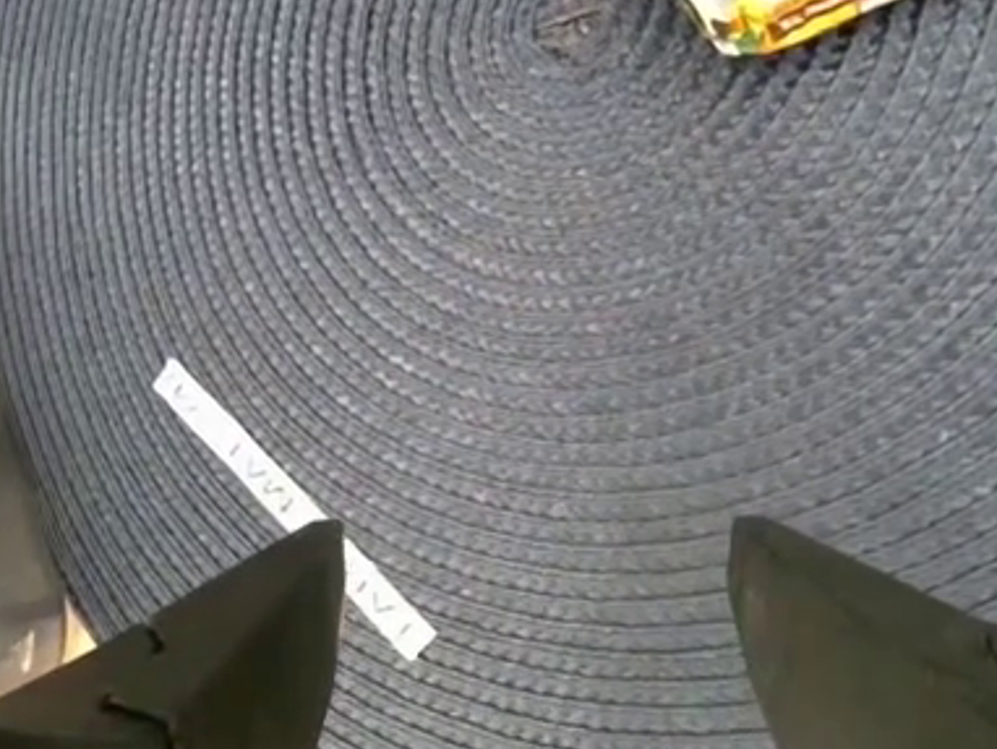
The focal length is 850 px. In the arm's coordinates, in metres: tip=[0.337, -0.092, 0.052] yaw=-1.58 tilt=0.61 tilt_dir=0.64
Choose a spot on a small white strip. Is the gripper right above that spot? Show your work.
Small white strip: at (270, 484)
Going straight down, the gripper lands at: (639, 546)
Gap right in the image ≈ -0.086 m
Gap up in the image ≈ 0.014 m
Image right, in the arm's axes = (cos(yaw), sin(yaw)) = (cos(-1.58), sin(-1.58)) = (-0.009, -1.000)
Image up, in the arm's axes = (-sin(yaw), cos(yaw)) = (1.000, -0.009)
Move = gap right × image right + gap up × image up = -0.086 × (-0.009, -1.000) + 0.014 × (1.000, -0.009) = (0.015, 0.086) m
Goal = tip + move = (0.337, -0.092) + (0.015, 0.086) = (0.352, -0.006) m
Length of the move = √(0.015² + 0.086²) = 0.087 m
Lined up (within 0.02 m)? 0.087 ≥ 0.02, so no
